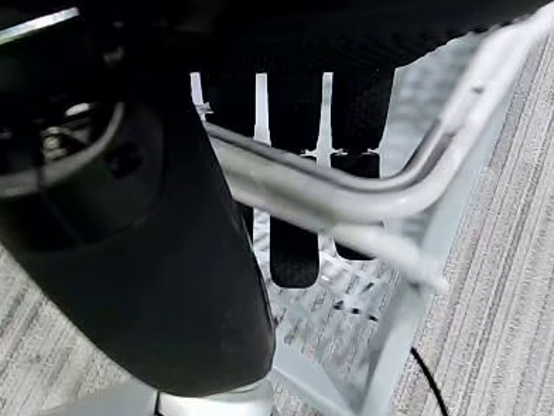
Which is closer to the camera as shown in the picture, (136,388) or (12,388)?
(136,388)

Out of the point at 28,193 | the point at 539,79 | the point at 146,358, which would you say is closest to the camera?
the point at 28,193

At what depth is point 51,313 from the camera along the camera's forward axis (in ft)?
1.997

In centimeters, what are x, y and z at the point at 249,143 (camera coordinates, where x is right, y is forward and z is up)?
(-0.8, 11.8, 1.8)

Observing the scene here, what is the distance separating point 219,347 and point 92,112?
54 mm

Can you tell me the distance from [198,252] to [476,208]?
0.691 m

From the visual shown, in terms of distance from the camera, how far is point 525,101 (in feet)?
2.423

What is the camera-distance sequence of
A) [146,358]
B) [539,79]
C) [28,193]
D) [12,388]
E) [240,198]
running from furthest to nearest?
1. [539,79]
2. [12,388]
3. [240,198]
4. [146,358]
5. [28,193]

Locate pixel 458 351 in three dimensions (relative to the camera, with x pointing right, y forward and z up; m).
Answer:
(0.262, 0.625, -0.207)

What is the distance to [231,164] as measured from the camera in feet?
0.394

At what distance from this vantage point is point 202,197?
0.075m

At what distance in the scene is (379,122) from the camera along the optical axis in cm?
11.6

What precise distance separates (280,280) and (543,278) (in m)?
0.666

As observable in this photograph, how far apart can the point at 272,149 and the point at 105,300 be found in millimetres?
66

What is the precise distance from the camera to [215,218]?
0.260 feet

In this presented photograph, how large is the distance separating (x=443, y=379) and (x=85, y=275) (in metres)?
0.650

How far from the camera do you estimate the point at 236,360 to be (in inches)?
3.78

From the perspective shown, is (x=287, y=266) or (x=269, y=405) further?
(x=269, y=405)

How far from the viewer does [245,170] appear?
0.118m

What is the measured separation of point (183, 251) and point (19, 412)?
65.6 cm

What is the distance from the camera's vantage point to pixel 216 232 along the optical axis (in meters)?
0.080

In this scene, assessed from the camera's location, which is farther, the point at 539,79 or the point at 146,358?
the point at 539,79

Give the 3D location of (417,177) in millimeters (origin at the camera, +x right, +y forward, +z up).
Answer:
(42, 129, 9)
